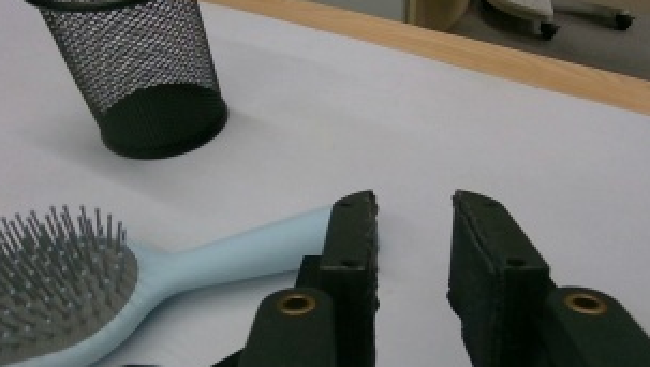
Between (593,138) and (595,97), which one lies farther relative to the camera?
(595,97)

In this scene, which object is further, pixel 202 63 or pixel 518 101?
pixel 518 101

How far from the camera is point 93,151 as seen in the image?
0.316 m

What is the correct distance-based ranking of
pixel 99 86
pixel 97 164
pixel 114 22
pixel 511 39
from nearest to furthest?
pixel 114 22, pixel 99 86, pixel 97 164, pixel 511 39

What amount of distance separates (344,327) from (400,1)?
1526 millimetres

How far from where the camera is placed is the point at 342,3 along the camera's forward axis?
1578mm

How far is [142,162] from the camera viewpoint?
1.004ft

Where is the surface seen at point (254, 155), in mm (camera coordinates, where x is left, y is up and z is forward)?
(44, 17, 303)

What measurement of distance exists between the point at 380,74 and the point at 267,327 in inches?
12.96

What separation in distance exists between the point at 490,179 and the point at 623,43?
179.5 centimetres

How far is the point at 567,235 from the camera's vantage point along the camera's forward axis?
23.5 cm

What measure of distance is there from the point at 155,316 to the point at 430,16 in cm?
157.8

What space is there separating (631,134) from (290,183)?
230 mm

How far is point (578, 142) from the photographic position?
0.292 meters

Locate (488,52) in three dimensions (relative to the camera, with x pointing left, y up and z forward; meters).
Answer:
(-0.156, 0.125, 0.434)

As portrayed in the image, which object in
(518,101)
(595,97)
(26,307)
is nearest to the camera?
(26,307)

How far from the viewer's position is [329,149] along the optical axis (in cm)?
30.4

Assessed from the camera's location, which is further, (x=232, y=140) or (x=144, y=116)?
(x=232, y=140)

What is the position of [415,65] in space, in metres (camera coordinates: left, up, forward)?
(-0.075, 0.097, 0.381)

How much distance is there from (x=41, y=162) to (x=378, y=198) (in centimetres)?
21.3

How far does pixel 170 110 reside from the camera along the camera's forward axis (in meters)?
0.292

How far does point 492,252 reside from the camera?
76 millimetres

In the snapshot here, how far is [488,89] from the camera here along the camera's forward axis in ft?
1.139
